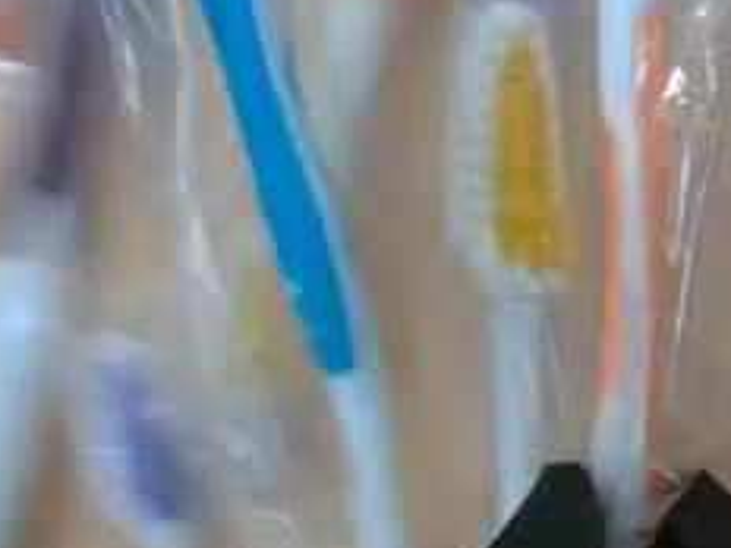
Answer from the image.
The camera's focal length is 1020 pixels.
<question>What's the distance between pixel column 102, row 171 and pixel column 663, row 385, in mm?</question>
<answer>My estimate is 92 mm.</answer>
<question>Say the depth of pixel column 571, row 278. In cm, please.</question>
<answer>The camera is 14 cm from pixel column 571, row 278.</answer>
